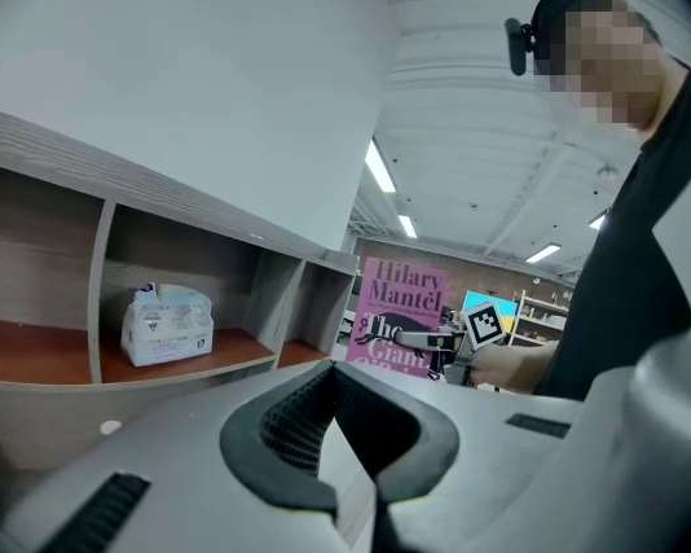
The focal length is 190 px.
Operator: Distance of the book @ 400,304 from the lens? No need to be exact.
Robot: 0.37 m.
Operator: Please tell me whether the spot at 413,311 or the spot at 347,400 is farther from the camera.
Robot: The spot at 413,311.
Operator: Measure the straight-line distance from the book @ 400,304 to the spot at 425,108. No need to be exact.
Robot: 1.95 m.
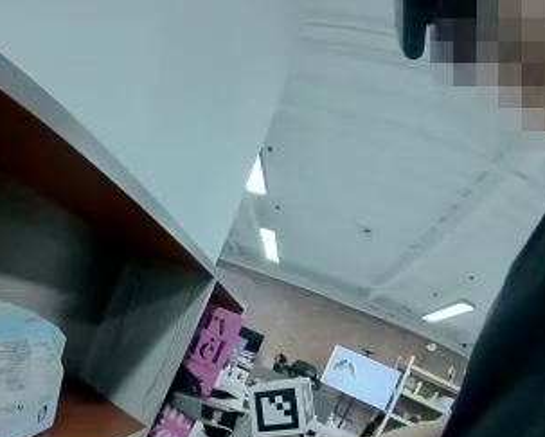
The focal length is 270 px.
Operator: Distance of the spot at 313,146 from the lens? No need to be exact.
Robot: 2.54 m.
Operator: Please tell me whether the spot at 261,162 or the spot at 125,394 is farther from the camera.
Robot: The spot at 261,162.
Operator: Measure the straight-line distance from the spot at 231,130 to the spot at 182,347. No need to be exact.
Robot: 0.46 m.
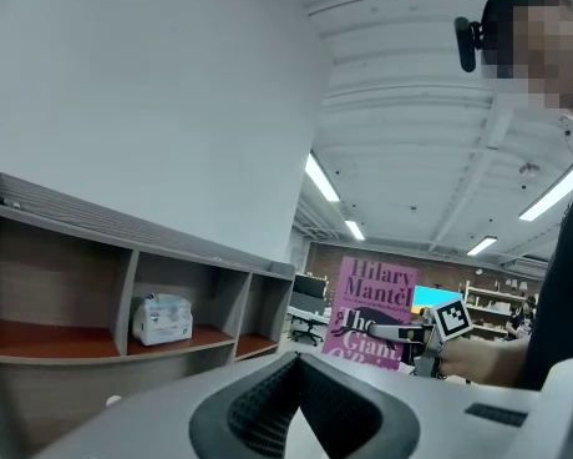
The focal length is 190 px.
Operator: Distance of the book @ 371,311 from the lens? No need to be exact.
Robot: 0.33 m.
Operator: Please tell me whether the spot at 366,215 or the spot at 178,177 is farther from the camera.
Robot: The spot at 366,215.
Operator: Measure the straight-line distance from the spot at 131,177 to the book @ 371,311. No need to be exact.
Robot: 0.59 m.
